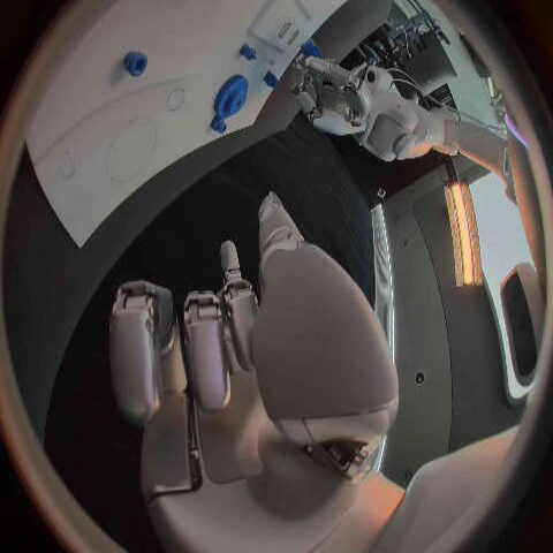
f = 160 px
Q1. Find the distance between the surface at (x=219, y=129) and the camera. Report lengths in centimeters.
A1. 19 cm

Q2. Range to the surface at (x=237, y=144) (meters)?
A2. 0.35 m

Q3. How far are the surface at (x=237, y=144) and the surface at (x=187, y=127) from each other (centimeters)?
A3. 23 cm

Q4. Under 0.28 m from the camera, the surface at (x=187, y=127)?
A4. yes

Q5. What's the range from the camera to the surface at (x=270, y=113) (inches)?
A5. 14 in

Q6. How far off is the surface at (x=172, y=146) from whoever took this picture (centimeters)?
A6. 15 cm

